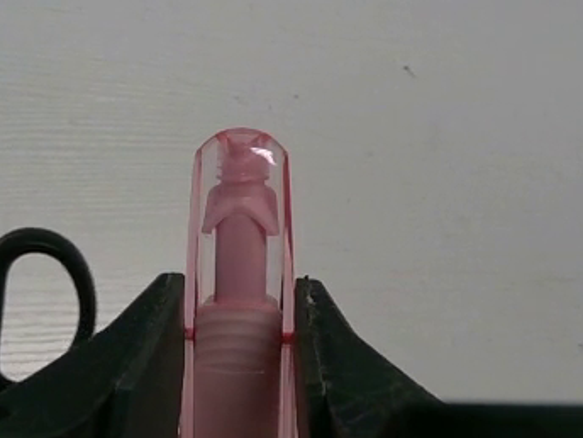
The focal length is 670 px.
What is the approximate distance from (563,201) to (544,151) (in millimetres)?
37

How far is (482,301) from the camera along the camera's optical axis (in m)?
0.383

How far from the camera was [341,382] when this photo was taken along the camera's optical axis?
0.286 ft

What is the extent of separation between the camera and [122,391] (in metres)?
0.084

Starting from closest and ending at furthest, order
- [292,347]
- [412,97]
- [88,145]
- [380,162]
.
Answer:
[292,347]
[88,145]
[380,162]
[412,97]

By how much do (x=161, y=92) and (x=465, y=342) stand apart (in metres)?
0.214

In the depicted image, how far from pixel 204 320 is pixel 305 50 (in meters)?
0.298

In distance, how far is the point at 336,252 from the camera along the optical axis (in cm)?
35.9

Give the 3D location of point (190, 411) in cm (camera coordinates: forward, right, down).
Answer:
(14.0, -2.1, 4.1)

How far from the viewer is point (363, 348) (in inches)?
3.98

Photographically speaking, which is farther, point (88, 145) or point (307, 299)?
point (88, 145)

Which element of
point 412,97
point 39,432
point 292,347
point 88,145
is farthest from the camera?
point 412,97

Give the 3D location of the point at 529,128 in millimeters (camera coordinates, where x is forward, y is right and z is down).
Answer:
(458, 162, -62)

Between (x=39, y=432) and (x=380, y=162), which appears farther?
(x=380, y=162)

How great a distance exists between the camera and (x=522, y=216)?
42.3 centimetres

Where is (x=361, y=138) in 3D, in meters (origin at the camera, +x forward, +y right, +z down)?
(0.398, 0.041, -0.048)

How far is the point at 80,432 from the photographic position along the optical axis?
6.4cm

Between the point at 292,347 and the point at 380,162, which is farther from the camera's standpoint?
the point at 380,162

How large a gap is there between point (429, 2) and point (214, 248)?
1.253 feet

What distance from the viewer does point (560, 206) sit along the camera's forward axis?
43.9cm

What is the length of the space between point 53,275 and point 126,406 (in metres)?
0.231

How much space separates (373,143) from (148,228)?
15.0 cm

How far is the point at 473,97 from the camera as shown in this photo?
449mm
